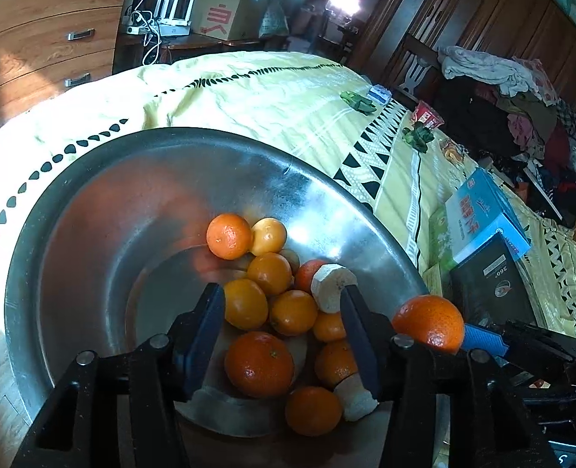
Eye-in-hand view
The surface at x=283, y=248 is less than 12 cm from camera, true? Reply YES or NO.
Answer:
NO
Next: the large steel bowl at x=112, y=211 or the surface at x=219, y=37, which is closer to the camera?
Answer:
the large steel bowl at x=112, y=211
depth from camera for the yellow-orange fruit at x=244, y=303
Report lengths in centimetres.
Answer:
17.8 cm
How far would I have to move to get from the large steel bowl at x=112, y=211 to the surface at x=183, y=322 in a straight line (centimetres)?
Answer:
9.5 cm
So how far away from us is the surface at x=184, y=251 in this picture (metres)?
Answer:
0.208 m
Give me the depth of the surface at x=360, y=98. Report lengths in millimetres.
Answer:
724 mm
